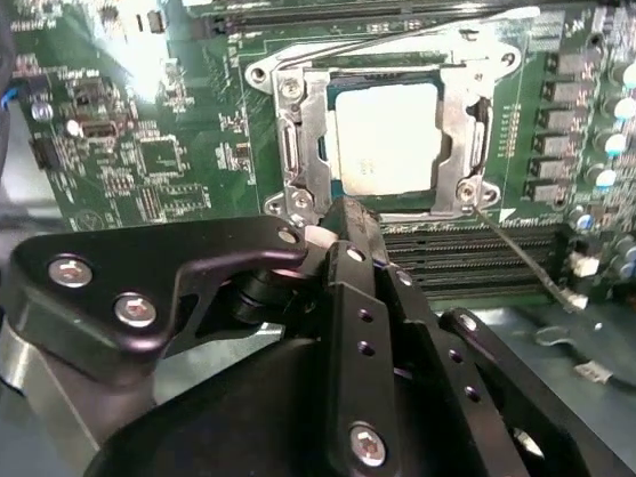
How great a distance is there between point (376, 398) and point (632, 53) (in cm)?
17.6

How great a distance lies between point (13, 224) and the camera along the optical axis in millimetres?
224

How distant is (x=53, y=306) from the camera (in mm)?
64

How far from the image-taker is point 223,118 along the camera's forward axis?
0.600 ft

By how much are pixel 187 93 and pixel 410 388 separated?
142mm

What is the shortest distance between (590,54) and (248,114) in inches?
5.26

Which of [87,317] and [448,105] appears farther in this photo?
[448,105]

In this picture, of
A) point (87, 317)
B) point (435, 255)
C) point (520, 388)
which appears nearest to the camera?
point (87, 317)

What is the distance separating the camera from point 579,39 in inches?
6.61

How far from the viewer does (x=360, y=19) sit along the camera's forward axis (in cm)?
16.4

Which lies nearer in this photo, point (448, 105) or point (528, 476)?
point (528, 476)

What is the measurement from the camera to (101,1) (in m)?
0.163

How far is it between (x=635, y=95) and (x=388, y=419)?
0.181m

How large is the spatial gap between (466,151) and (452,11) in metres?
0.050

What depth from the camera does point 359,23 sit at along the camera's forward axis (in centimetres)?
16.4

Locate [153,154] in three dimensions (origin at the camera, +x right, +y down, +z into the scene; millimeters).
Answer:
(-69, -35, 191)

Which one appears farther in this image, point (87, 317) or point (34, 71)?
point (34, 71)

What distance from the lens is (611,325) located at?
0.215 metres

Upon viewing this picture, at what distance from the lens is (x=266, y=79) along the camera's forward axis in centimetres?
17.4

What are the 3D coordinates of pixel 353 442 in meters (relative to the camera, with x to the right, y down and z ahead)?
(0.005, 0.028, 0.061)

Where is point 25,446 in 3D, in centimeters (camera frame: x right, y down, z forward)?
(-11.7, 8.4, 17.8)

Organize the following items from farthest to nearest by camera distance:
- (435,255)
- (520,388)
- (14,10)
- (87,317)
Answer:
(435,255)
(14,10)
(520,388)
(87,317)

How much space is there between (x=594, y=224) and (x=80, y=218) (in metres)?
0.236
